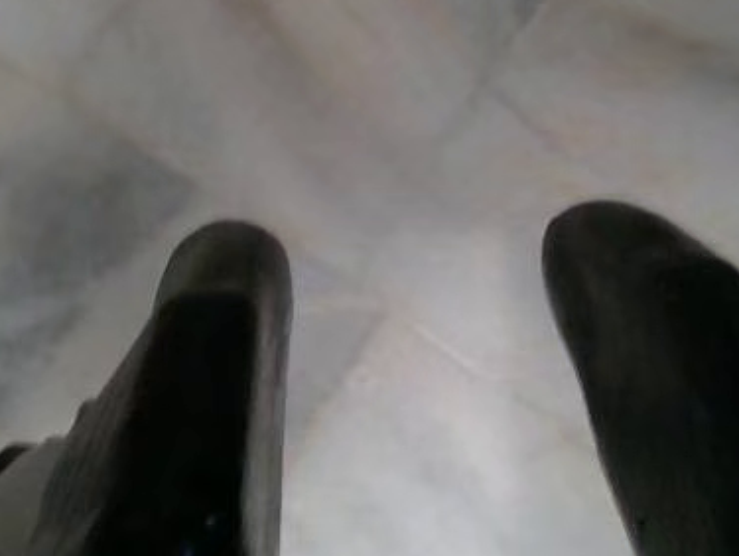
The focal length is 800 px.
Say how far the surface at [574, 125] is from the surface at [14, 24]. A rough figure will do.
Looks like 18 in.
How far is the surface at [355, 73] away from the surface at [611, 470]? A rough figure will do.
The distance is about 22 in.
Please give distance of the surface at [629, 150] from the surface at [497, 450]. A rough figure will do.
Roughly 10 in.
